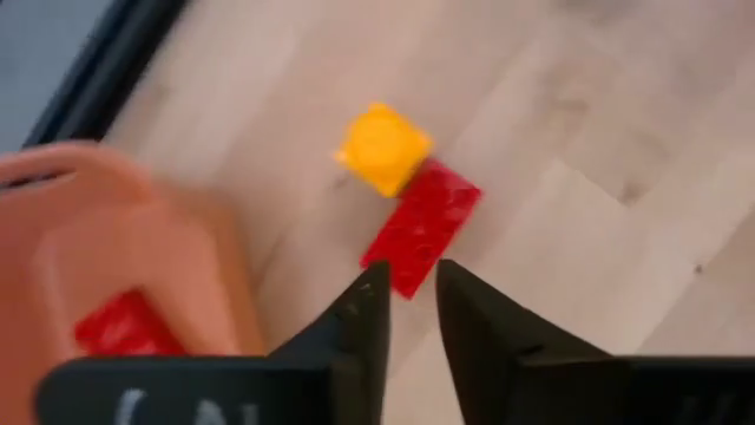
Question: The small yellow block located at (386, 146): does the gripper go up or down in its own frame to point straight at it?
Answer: Up

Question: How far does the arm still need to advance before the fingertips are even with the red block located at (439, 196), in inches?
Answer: 2.6in

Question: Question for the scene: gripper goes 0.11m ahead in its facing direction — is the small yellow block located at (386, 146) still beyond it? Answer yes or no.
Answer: No

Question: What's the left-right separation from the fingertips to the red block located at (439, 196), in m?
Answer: 0.016m right

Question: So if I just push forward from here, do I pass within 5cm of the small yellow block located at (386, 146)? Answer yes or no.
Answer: Yes

